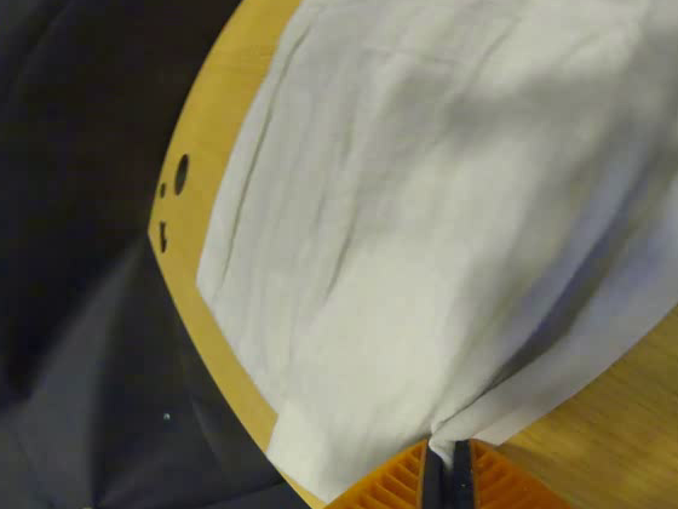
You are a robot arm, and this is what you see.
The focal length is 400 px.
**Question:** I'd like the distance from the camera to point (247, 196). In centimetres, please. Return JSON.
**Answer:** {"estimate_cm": 28.3}

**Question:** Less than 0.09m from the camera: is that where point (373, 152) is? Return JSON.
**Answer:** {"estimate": false}

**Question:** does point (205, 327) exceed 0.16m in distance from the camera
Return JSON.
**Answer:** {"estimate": true}

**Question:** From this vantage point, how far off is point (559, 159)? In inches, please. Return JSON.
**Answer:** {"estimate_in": 4.1}

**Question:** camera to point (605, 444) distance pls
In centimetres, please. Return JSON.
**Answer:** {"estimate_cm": 8.8}

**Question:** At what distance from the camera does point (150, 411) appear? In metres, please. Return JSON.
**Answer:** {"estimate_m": 0.536}

